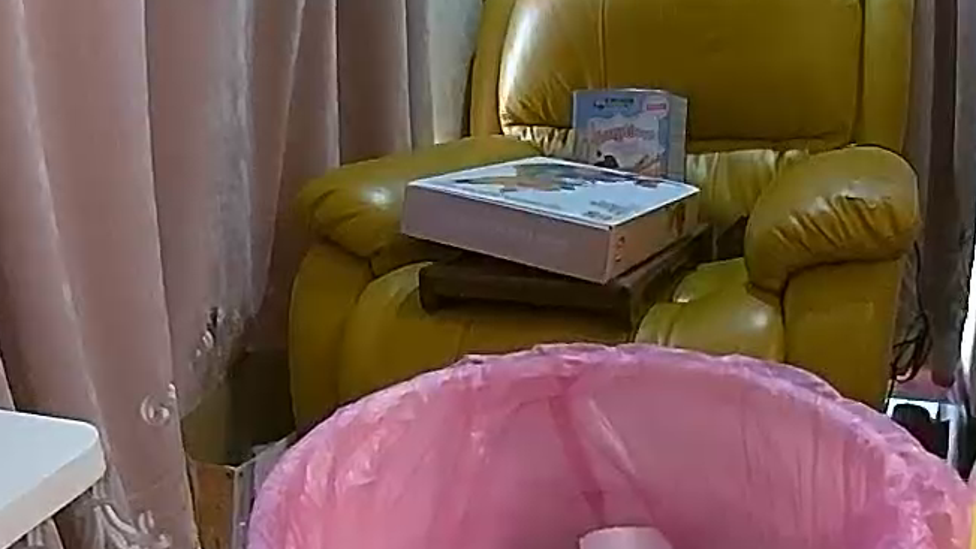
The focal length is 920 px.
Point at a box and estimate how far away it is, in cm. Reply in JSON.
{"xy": [542, 211], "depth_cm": 112.3}
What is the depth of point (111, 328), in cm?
106.0
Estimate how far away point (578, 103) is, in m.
1.52
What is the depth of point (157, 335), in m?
1.13
